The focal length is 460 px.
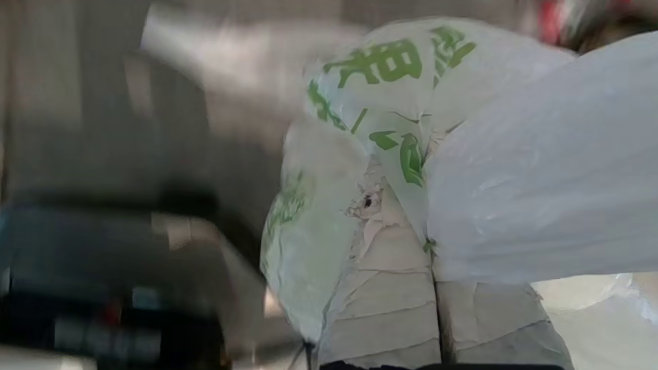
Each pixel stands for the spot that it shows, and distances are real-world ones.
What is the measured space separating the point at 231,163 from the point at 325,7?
29.5cm

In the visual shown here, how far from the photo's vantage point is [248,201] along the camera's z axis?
2.559ft

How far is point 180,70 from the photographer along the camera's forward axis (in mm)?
789

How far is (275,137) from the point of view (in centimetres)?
76.9

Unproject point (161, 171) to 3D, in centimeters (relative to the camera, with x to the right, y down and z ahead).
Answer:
(-27.5, -2.4, 80.2)

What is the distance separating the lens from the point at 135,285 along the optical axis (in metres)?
0.562

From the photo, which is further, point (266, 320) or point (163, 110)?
point (163, 110)

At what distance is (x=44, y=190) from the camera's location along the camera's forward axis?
2.745 ft

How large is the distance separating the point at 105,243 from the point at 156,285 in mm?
77

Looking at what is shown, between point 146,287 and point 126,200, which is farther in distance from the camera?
point 126,200

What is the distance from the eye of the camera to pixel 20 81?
0.834 meters

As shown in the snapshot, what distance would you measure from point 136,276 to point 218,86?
347 millimetres

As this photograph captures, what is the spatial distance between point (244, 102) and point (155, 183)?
20.1 centimetres

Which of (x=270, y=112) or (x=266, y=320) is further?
(x=270, y=112)

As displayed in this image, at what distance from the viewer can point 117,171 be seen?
2.671ft

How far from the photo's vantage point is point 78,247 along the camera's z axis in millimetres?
568

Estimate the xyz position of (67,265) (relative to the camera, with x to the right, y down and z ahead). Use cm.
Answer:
(-30.0, 9.2, 56.9)
